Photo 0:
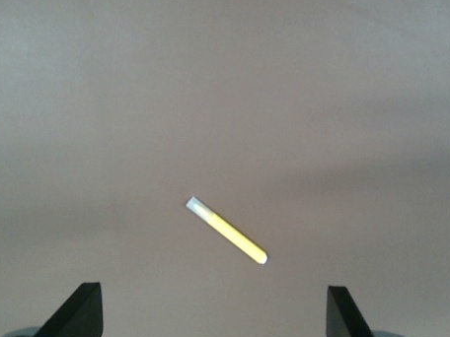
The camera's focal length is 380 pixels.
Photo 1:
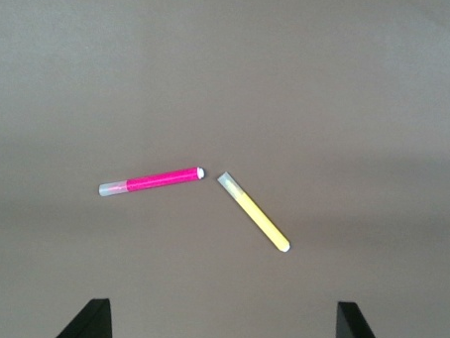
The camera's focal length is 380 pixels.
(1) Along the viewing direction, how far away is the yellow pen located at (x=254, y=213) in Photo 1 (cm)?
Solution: Depth: 49.4 cm.
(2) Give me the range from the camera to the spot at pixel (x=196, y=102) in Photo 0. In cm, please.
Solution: Maybe 47.2 cm.
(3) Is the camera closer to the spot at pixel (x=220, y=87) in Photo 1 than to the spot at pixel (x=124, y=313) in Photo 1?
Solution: yes
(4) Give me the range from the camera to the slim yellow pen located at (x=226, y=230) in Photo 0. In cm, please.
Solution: The slim yellow pen located at (x=226, y=230) in Photo 0 sits about 50.8 cm away.
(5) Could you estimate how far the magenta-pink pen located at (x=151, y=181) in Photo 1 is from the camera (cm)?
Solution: Depth: 49.4 cm.
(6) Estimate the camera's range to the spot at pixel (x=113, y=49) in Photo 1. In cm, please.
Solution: Roughly 46.9 cm from the viewpoint.
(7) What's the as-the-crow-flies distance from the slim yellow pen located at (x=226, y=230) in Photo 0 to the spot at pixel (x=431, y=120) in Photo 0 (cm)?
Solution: approx 30.4 cm
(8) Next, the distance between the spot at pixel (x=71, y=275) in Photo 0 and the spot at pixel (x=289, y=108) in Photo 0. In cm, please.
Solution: Best guess: 36.8 cm.
